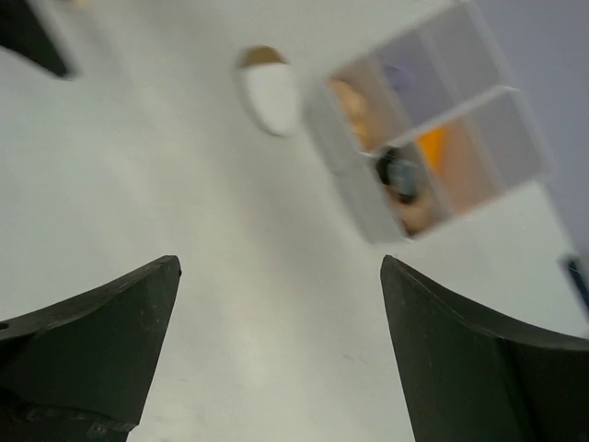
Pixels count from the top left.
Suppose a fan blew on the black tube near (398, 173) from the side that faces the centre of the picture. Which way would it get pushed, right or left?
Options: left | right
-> right
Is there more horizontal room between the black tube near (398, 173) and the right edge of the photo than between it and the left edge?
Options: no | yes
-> no
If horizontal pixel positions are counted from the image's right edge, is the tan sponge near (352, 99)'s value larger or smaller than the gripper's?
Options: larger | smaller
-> smaller
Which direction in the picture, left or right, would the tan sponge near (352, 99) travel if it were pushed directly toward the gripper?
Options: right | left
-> left
